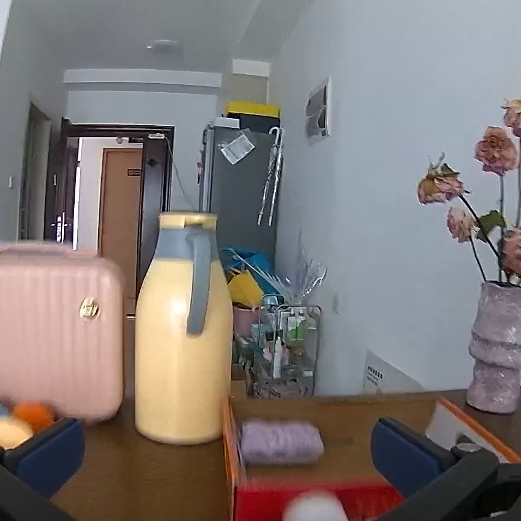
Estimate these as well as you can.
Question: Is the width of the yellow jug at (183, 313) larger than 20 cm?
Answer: No.

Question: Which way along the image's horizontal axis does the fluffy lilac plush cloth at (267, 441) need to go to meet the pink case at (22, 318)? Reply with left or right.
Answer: left

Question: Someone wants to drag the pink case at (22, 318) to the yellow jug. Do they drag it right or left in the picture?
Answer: right

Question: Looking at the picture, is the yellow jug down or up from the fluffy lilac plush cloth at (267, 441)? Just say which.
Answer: up

